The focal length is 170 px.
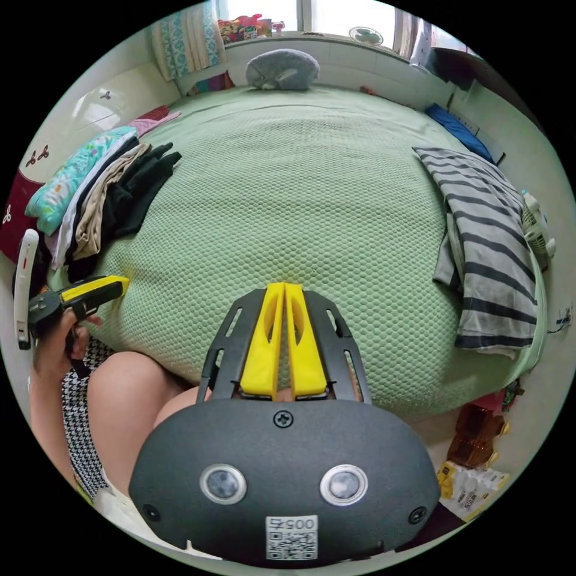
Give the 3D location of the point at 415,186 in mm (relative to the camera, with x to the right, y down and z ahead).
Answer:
(191, -158, 181)

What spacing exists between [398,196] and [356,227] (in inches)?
3.64

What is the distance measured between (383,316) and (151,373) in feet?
0.879

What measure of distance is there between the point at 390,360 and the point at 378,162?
287mm

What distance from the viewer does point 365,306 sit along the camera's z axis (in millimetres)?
145

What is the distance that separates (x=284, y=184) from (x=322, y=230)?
87 mm

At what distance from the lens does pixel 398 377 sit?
0.127 metres

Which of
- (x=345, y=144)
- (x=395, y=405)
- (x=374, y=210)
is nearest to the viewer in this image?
(x=395, y=405)

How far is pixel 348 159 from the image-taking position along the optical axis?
204mm

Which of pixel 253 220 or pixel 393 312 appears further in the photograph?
pixel 253 220

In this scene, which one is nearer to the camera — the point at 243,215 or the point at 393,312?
the point at 393,312

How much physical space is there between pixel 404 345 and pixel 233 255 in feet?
0.630

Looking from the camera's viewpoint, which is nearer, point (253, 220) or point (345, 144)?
point (253, 220)

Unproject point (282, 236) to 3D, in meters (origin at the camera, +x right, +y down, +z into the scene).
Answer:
(-0.008, -0.058, 0.170)

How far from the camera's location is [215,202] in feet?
0.615

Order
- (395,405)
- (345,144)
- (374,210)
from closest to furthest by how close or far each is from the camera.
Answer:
(395,405) → (374,210) → (345,144)

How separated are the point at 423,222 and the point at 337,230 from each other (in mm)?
123

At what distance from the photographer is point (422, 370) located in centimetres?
12.4

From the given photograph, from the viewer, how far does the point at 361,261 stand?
0.157m

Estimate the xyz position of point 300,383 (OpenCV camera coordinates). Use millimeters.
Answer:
(5, 37, 61)

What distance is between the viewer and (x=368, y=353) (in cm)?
13.4

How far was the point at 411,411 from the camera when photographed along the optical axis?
129 mm

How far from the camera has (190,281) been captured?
158mm
